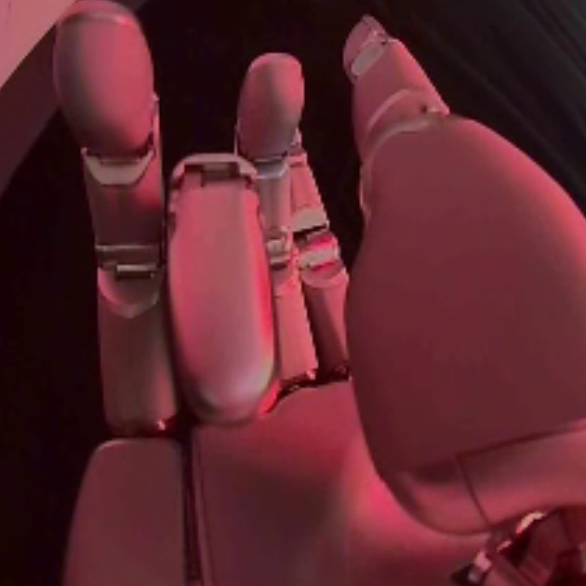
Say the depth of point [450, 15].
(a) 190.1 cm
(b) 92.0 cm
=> b
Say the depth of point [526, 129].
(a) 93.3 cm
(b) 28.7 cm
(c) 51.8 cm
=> a
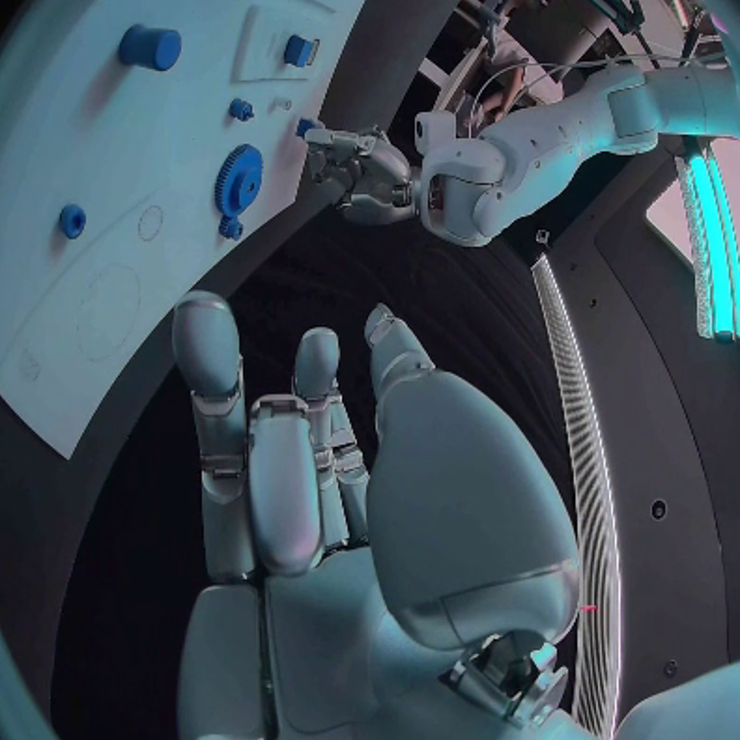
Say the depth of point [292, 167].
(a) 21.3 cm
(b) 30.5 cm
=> b
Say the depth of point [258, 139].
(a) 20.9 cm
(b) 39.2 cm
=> a
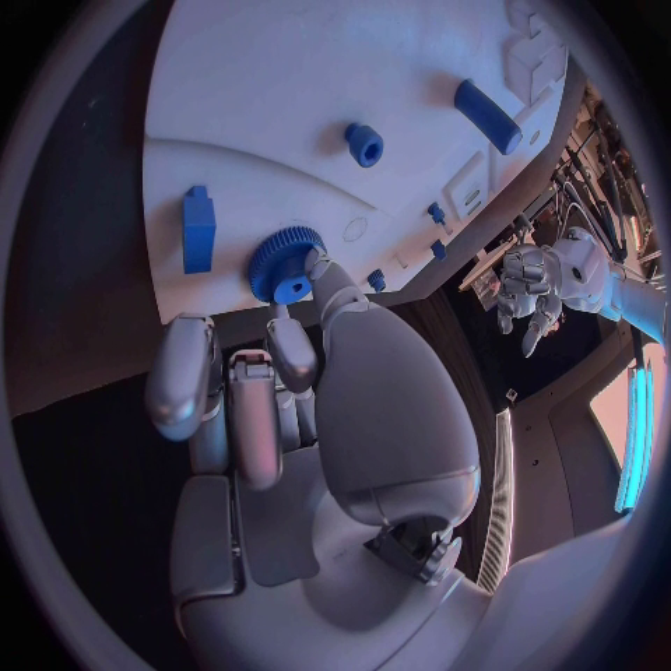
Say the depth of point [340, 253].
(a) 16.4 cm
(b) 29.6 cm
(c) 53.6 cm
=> a
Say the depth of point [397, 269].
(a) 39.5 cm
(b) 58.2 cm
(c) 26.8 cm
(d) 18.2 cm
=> c
